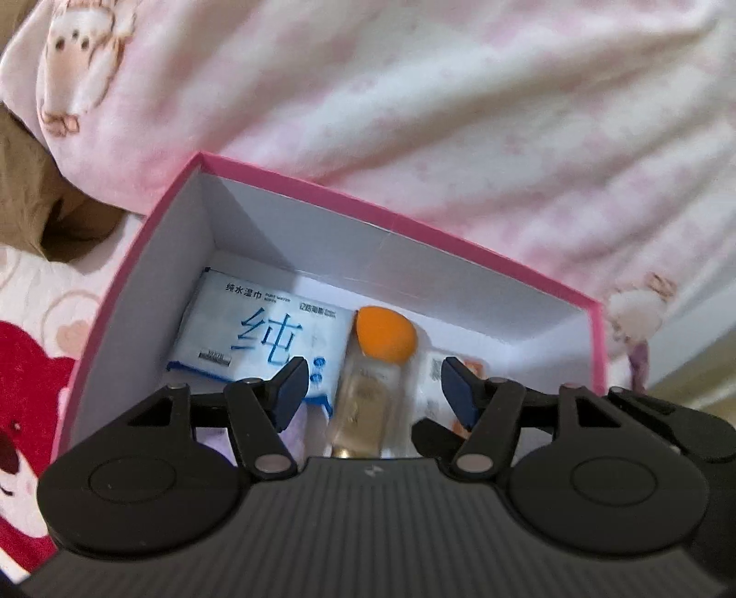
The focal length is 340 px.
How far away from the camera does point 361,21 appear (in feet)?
0.434

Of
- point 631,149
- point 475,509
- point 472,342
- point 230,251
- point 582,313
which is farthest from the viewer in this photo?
point 472,342

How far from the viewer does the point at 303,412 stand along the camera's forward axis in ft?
0.686

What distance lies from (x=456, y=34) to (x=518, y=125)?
6.2cm

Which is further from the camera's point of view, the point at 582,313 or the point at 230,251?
the point at 230,251

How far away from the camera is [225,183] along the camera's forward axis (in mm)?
182

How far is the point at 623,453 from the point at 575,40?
0.188 meters

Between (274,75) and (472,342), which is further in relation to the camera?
(472,342)

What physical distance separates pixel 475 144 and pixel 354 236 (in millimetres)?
90

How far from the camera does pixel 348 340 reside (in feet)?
0.765

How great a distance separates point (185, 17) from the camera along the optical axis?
0.368 feet

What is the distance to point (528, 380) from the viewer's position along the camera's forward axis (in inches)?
10.17

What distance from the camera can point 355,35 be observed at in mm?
138

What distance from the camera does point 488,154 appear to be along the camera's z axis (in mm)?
182

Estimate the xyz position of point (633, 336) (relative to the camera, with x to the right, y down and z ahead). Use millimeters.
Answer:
(246, 48, 253)

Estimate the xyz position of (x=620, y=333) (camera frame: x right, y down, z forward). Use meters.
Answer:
(0.225, 0.043, 0.251)

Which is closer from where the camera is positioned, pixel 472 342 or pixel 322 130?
pixel 322 130

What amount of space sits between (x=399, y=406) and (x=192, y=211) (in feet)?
0.598

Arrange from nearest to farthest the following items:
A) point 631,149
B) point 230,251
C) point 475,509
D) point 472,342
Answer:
point 475,509
point 631,149
point 230,251
point 472,342

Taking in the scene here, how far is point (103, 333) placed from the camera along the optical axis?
12.1 cm

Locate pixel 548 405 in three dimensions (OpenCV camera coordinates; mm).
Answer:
(51, 34, 86)

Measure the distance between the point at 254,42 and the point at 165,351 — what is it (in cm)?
19.7

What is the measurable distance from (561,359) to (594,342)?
3.3 cm
